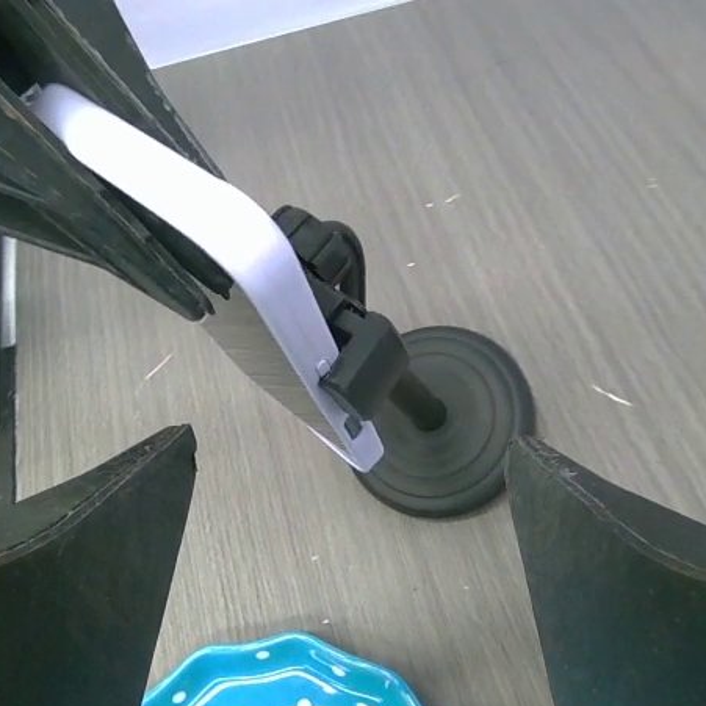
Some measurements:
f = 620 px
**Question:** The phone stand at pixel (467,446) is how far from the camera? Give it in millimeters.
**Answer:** approximately 352 mm

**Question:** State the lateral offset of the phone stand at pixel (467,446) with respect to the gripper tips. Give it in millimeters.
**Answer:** 64 mm right

